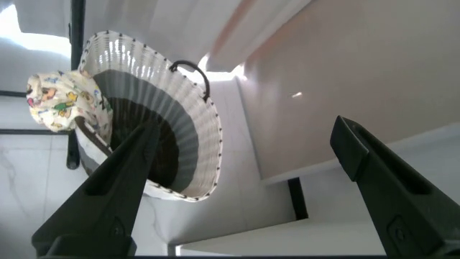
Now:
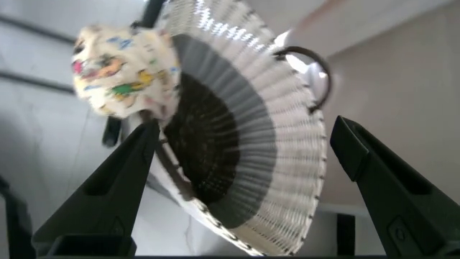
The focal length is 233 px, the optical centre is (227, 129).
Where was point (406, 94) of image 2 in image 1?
[301, 76]
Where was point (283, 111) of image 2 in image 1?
[192, 106]
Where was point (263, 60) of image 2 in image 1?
[166, 74]
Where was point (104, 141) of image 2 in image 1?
[68, 165]
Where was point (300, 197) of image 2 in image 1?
[212, 159]
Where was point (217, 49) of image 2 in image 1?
[135, 75]
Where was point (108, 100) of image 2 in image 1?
[55, 118]
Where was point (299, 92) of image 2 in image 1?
[194, 89]
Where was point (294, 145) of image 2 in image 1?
[205, 127]
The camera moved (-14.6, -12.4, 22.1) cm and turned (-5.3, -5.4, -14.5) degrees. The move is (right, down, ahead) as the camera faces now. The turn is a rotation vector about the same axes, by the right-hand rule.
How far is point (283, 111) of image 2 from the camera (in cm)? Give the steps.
In image 1: (192, 106)
Lens distortion: small
Without the rotation = (192, 106) rotated by (5.3, 5.4, 14.5) degrees = (223, 79)
Shift in x = 223 - 283 = -60 px
Pixels from centre = 223 - 227 = -4 px
Depth = (focal length * move right - pixels from centre * move ahead) / shift = (233 * (-14.6) - (-4) * 22.1) / (-60) = (-3401.8 - (-88.4)) / (-60) = -3313.4 / (-60) = 55.2 cm
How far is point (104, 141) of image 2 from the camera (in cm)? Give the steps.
In image 1: (68, 165)
Lens distortion: small
Without the rotation = (68, 165) rotated by (5.3, 5.4, 14.5) degrees = (97, 106)
Shift in y = 106 - 141 = -35 px
Pixels from centre = 106 - 129 = -23 px
Depth = (focal length * move down - pixels from centre * move ahead) / shift = (233 * (-12.4) - (-23) * 22.1) / (-35) = (-2889.2 - (-508.3)) / (-35) = -2380.9 / (-35) = 68.0 cm
